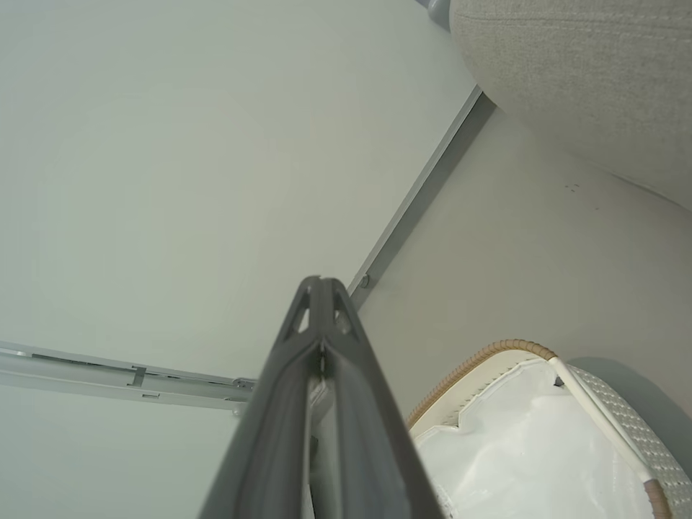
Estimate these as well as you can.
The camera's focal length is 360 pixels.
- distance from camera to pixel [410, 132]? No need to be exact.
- The depth is 69 centimeters.
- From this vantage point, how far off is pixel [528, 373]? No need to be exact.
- Looks like 43 centimeters.
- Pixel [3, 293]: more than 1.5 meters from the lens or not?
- No.
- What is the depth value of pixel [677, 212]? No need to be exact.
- I'd say 43 centimeters.
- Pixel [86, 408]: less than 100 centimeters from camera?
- Yes.
